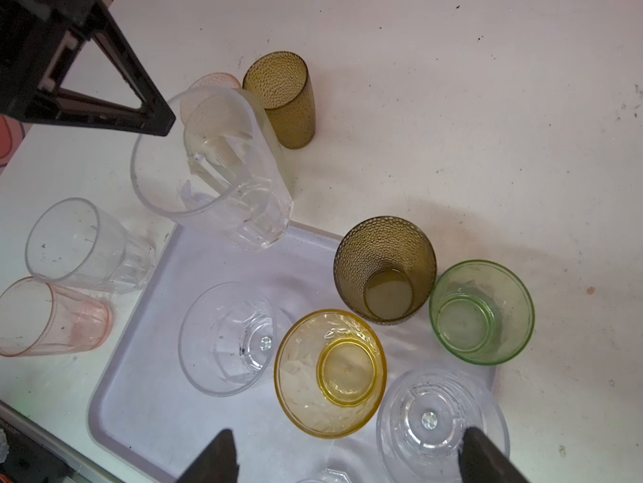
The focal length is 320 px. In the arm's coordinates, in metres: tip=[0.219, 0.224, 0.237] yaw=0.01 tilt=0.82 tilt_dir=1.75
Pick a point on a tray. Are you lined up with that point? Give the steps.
Tray: at (153, 420)
Going straight down, the gripper lands at: (376, 411)
Error right in the picture ~ -0.240 m
Error up in the picture ~ -0.016 m
Picture right, in the arm's axes = (cos(yaw), sin(yaw)) = (cos(0.01), sin(0.01)) = (1.000, 0.010)
Picture up, in the arm's axes = (-sin(yaw), cos(yaw)) = (-0.010, 1.000)
Move = error right * picture right + error up * picture up = -0.240 * (1.000, 0.010) + (-0.016) * (-0.010, 1.000) = (-0.240, -0.018) m
New position = tip + move = (0.219, 0.224) + (-0.240, -0.018) = (-0.021, 0.206) m
Distance to move = sqrt((-0.240)**2 + (-0.018)**2) = 0.241 m
Lined up (within 0.02 m)? 0.241 >= 0.02, so no
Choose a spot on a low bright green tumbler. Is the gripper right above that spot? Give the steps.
Low bright green tumbler: at (481, 305)
Going straight down, the gripper lands at: (376, 411)
Error right in the picture ~ 0.097 m
Error up in the picture ~ 0.081 m
Picture right, in the arm's axes = (cos(yaw), sin(yaw)) = (cos(0.01), sin(0.01)) = (1.000, 0.010)
Picture up, in the arm's axes = (-sin(yaw), cos(yaw)) = (-0.010, 1.000)
Move = error right * picture right + error up * picture up = 0.097 * (1.000, 0.010) + 0.081 * (-0.010, 1.000) = (0.096, 0.082) m
New position = tip + move = (0.219, 0.224) + (0.096, 0.082) = (0.315, 0.306) m
Distance to move = sqrt(0.096**2 + 0.082**2) = 0.126 m
Lined up (within 0.02 m)? 0.126 >= 0.02, so no
